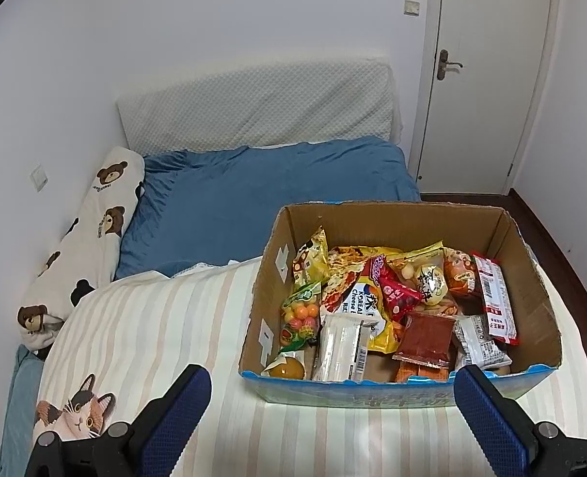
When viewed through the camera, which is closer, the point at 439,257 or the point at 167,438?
the point at 167,438

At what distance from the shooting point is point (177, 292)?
434mm

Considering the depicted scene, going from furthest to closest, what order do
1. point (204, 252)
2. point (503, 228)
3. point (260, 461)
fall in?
point (204, 252) → point (503, 228) → point (260, 461)

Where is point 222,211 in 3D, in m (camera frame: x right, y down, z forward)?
(-0.284, -0.111, 1.172)

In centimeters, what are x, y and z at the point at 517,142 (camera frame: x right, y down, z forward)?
(152.3, -74.3, 157.9)

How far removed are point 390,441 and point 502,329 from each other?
7.51 inches

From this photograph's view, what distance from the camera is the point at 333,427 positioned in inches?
11.30

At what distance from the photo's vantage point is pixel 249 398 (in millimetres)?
326

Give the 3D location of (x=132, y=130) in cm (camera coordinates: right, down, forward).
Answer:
(-93.3, -64.1, 145.8)

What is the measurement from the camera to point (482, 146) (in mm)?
1643

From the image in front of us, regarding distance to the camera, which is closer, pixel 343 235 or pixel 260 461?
pixel 260 461

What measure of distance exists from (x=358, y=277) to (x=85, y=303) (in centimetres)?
49.6

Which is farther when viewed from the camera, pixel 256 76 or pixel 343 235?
pixel 256 76

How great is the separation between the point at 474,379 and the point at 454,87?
1822mm

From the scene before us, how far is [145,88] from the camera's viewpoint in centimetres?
134.8

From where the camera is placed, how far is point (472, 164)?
1.750 meters

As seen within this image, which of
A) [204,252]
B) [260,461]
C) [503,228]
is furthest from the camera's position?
[204,252]

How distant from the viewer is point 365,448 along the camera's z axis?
0.262 m

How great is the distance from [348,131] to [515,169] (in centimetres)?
134.2

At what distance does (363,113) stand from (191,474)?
5.306ft

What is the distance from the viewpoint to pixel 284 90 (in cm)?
139.9

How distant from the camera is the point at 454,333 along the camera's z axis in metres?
0.309

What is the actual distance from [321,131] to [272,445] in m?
1.511
